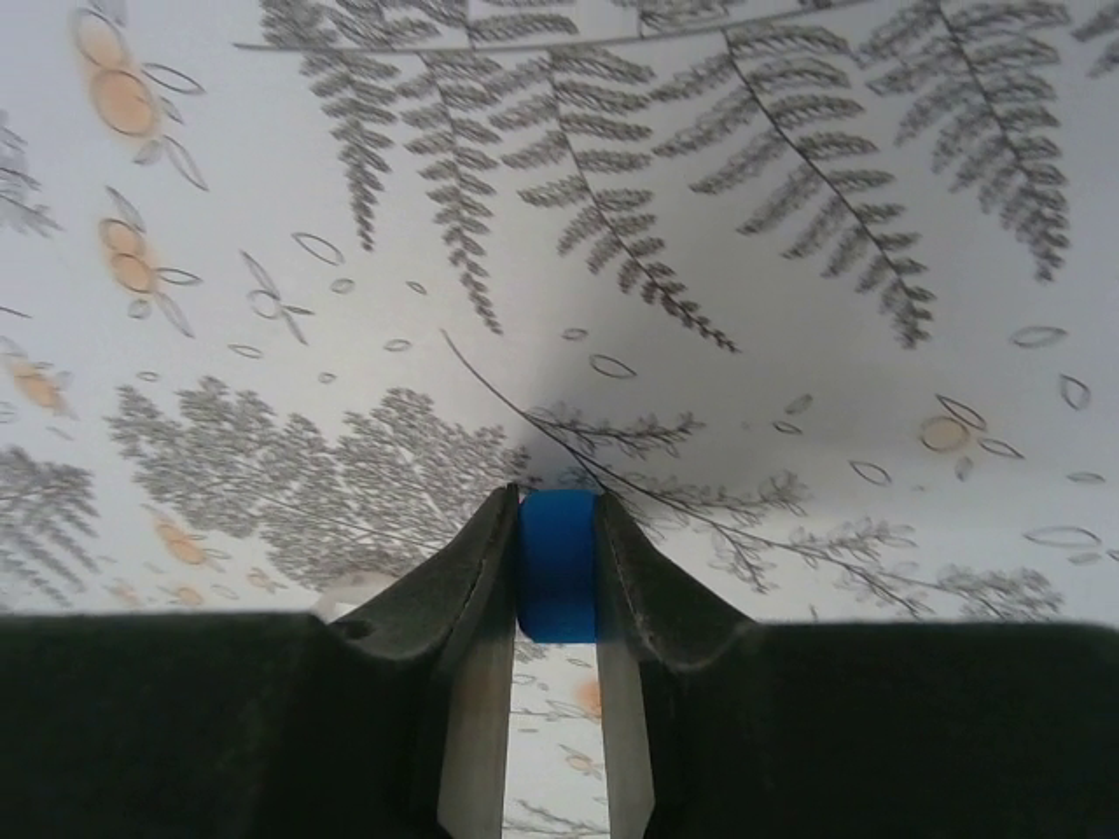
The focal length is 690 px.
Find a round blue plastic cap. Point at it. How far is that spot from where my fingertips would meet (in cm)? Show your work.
Where the fingertips would meet: at (554, 505), depth ≈ 14.9 cm
Round blue plastic cap: at (556, 516), depth ≈ 13.6 cm
Forward = object depth − fingertip depth = 13.6 − 14.9 = -1.3 cm
Right of the fingertips ≈ 0.1 cm
Down from the fingertips ≈ 0.1 cm
Total distance = √(forward² + right² + down²) = √((-1.3)² + 0.1² + 0.1²) = 1.3 cm
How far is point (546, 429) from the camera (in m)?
0.141
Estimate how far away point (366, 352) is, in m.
0.142
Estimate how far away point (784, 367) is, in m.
0.119
